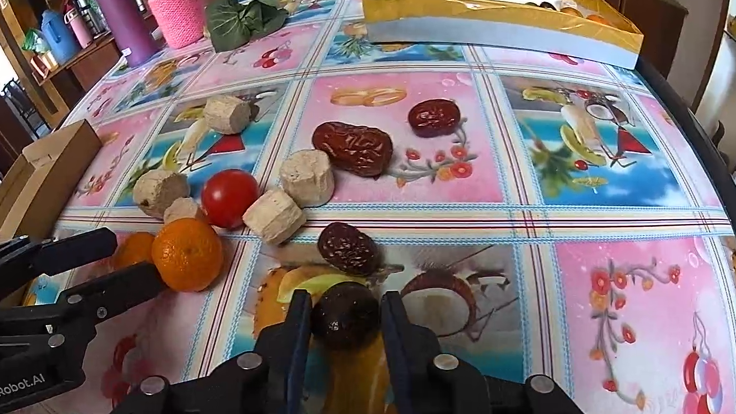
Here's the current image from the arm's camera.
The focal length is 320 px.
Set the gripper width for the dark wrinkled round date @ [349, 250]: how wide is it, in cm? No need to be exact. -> That'd be about 2 centimeters.
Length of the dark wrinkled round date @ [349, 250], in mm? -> 28 millimeters, roughly.
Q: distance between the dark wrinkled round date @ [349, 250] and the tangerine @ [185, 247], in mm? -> I get 74 millimeters.
